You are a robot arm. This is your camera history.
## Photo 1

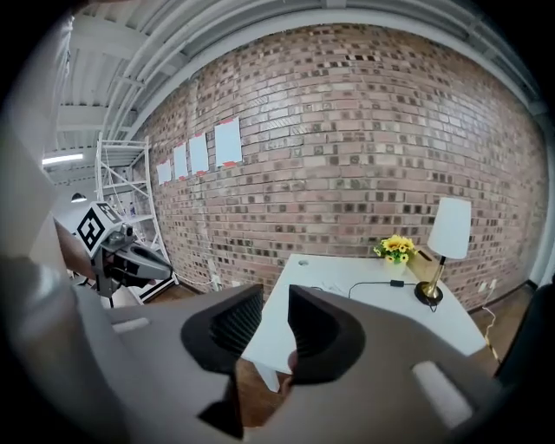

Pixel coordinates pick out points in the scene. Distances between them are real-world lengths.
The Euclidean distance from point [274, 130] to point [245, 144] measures 19cm.
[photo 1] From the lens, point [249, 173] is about 77cm away.
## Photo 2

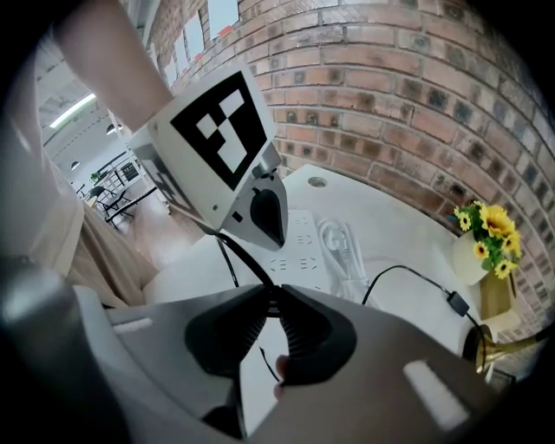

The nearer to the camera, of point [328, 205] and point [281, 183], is point [281, 183].
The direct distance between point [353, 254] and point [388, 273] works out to 9cm.
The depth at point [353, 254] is 18cm.
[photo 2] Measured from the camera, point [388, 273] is 18cm away.
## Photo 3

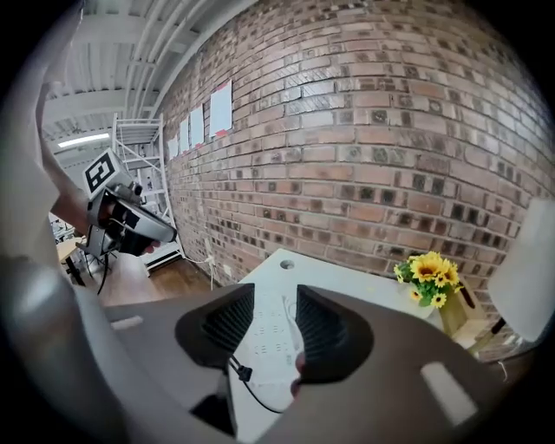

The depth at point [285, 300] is 32cm.
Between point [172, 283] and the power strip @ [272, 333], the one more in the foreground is the power strip @ [272, 333].
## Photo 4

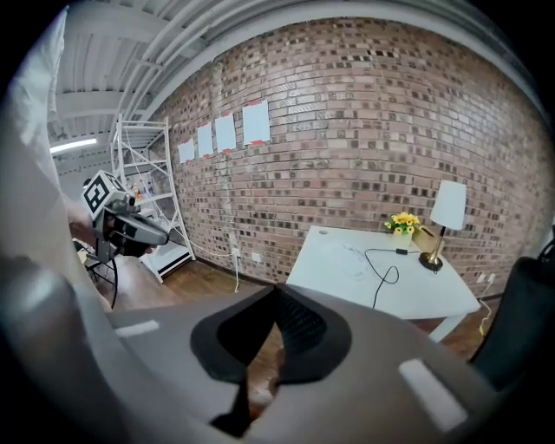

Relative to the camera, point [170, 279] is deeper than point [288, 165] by 49cm.
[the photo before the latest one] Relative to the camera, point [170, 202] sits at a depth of 142cm.
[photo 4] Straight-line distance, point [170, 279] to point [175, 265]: 21cm.
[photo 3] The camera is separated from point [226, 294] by 8cm.
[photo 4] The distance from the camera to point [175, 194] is 138cm.
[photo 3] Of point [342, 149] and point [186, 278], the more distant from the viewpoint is point [186, 278].
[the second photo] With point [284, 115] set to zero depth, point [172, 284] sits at -19cm.
